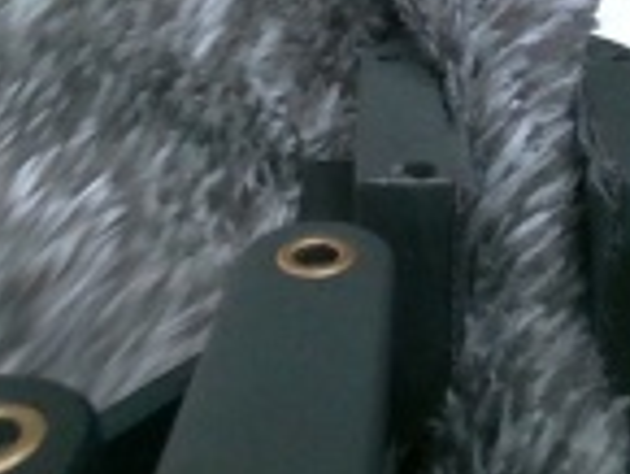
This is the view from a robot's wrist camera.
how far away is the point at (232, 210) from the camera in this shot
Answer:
13.1 centimeters
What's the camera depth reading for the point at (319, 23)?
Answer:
13.9 centimeters
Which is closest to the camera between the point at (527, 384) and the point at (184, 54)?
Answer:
the point at (527, 384)
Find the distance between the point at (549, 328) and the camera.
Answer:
8.7 centimeters
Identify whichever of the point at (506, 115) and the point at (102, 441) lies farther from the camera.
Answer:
the point at (506, 115)
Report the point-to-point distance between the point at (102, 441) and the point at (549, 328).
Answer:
4.1 centimeters
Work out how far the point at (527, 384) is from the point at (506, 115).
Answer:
2.8 centimeters
